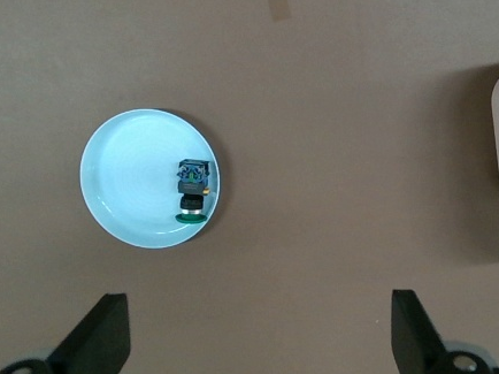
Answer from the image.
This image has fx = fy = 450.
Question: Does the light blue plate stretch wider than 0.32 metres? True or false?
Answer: false

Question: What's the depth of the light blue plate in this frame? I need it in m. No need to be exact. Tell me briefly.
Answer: 0.59 metres or so.

